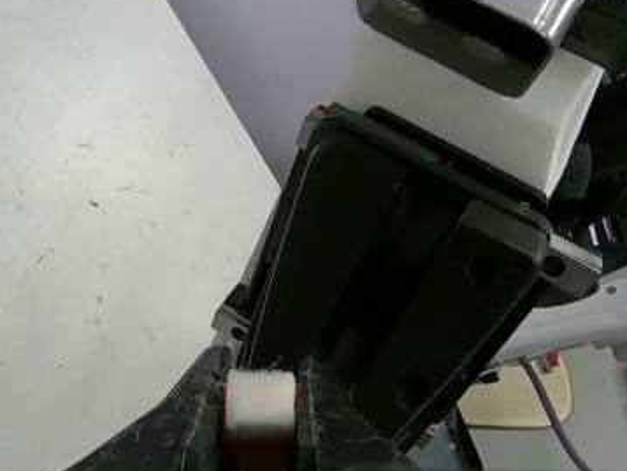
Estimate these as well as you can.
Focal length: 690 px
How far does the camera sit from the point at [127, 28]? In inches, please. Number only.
24.1

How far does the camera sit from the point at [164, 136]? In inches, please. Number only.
24.0

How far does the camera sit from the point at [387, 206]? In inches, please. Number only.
6.1

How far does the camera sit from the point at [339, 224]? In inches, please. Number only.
6.3

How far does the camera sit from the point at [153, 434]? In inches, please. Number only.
3.7

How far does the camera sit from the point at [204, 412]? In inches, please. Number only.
4.1

